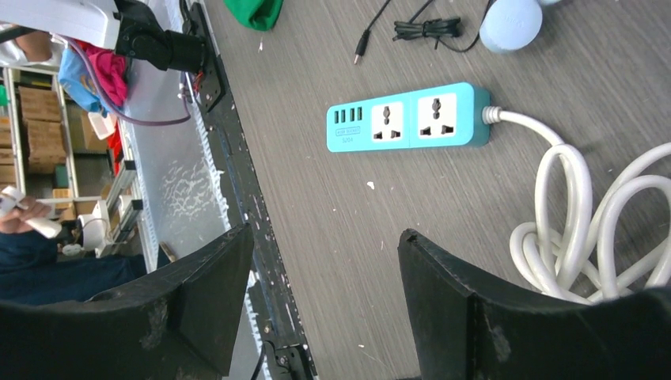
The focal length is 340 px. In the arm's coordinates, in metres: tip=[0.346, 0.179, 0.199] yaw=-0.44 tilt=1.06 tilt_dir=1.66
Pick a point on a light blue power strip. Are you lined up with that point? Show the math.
Light blue power strip: at (430, 118)
Going straight down, the gripper lands at: (476, 210)
Error right in the picture ≈ -0.026 m
Error up in the picture ≈ 0.077 m
Picture right, in the arm's axes = (cos(yaw), sin(yaw)) = (cos(-0.44), sin(-0.44)) = (0.905, -0.426)
Picture up, in the arm's axes = (-sin(yaw), cos(yaw)) = (0.426, 0.905)
Move = error right * picture right + error up * picture up = -0.026 * (0.905, -0.426) + 0.077 * (0.426, 0.905) = (0.009, 0.081) m
Target = tip + move = (0.346, 0.179) + (0.009, 0.081) = (0.355, 0.260) m
Length of the move = sqrt(0.009^2 + 0.081^2) = 0.081 m
Lined up (within 0.02 m)? 0.081 >= 0.02, so no
